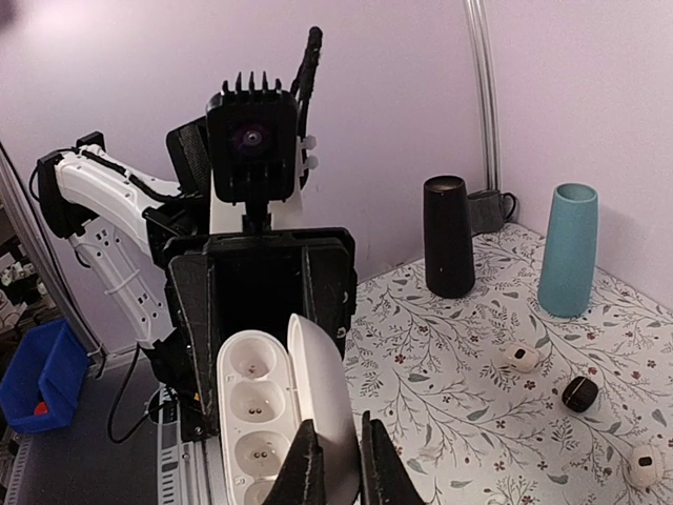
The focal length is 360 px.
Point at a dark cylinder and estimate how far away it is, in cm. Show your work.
Location: (449, 258)
Opposite edges: (424, 238), (470, 235)
Apparent span = √((470 − 424)² + (238 − 235)²) = 46 px
Physical span ≈ 8.2 cm
Depth = focal length × physical span ÷ apparent span = 360 × 8.2 ÷ 46 = 64.2 cm
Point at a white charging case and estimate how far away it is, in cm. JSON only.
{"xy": [274, 388], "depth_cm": 10.4}
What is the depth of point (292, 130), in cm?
13.8
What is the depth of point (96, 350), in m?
0.654
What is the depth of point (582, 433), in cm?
34.4
